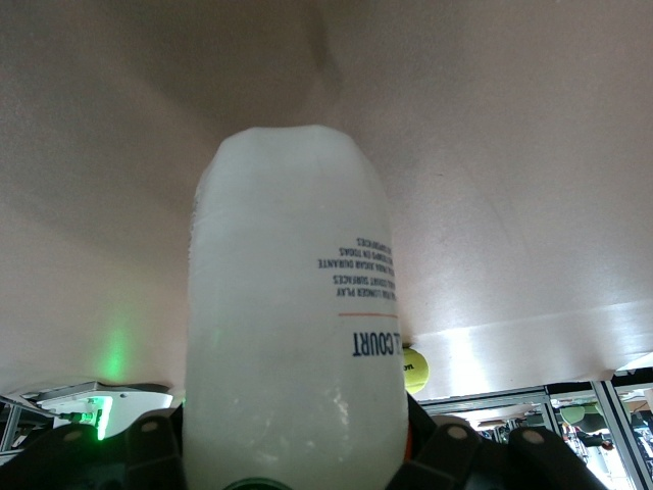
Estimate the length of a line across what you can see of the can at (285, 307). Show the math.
Real size ≈ 6.2 cm
Edge pixels: (190, 307), (397, 307)
Size in pixels = 397 − 190 = 207 px
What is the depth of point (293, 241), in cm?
11.1
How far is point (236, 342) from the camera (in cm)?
10.4
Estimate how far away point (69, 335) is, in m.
0.428
